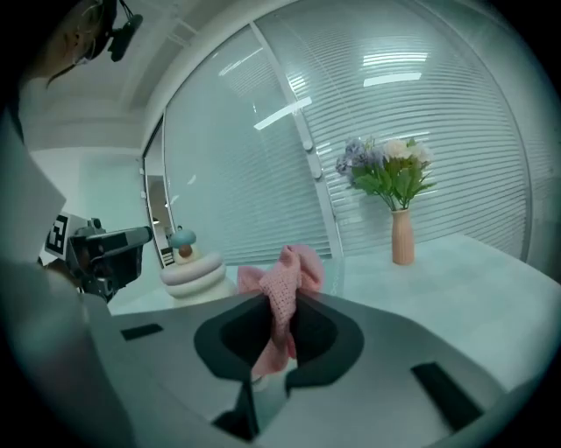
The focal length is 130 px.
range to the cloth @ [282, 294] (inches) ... 3.5
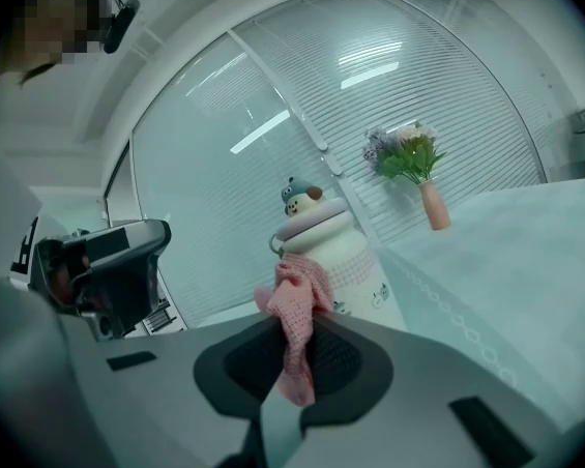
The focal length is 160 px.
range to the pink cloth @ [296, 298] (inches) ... 3.7
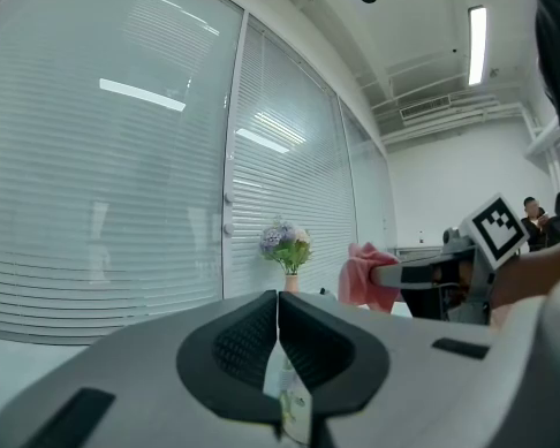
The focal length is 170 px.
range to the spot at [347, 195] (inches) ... 48.8
